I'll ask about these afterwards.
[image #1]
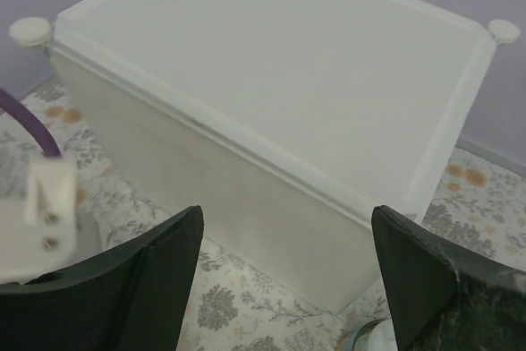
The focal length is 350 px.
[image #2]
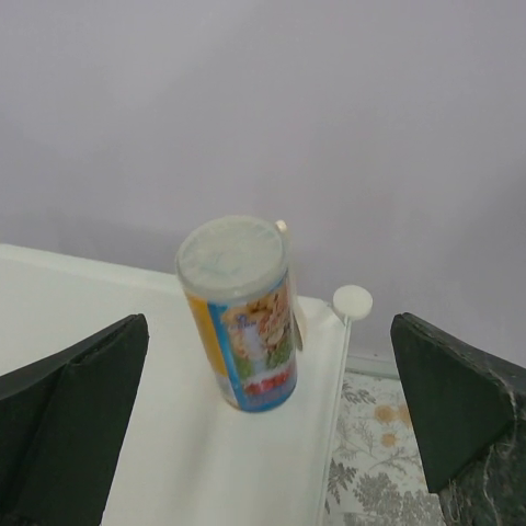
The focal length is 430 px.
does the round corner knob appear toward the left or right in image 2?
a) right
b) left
a
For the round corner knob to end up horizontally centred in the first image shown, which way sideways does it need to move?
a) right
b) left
a
